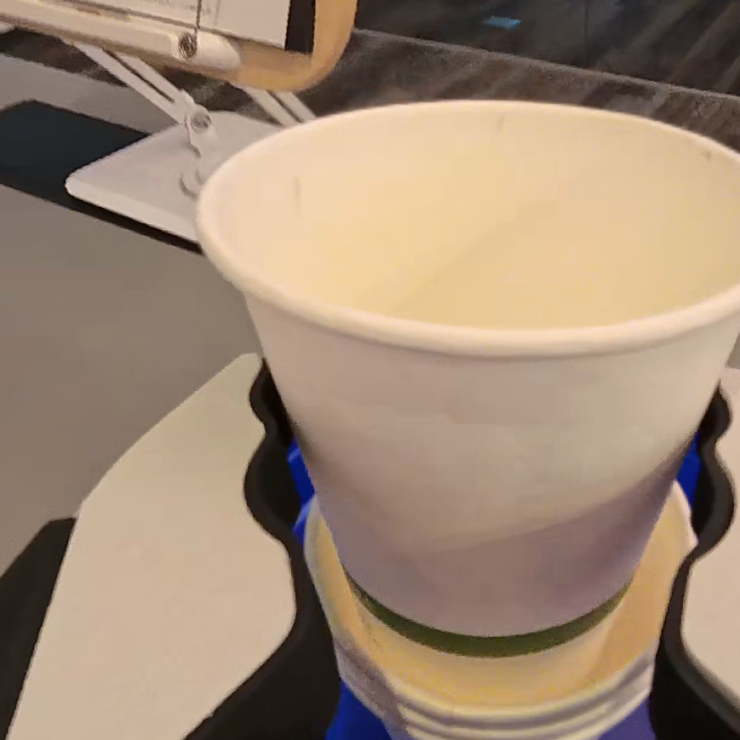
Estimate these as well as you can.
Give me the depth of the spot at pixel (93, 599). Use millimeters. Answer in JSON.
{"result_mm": 81}
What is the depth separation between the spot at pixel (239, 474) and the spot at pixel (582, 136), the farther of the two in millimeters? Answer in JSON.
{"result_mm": 34}
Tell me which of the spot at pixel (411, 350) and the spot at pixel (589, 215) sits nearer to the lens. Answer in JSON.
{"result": "spot at pixel (411, 350)"}
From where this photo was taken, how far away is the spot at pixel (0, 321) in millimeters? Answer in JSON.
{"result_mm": 464}
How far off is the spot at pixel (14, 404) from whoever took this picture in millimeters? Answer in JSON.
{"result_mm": 404}
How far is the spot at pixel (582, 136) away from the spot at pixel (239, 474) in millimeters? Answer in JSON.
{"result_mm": 90}
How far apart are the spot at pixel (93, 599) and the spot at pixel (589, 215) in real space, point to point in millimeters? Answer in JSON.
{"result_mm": 106}
